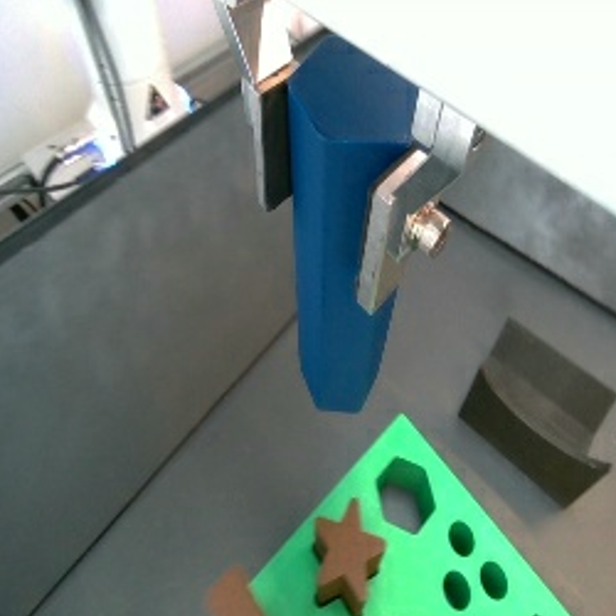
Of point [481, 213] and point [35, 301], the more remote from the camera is point [481, 213].
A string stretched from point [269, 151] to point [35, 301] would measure 0.311 metres.
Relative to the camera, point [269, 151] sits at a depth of 0.148 metres.
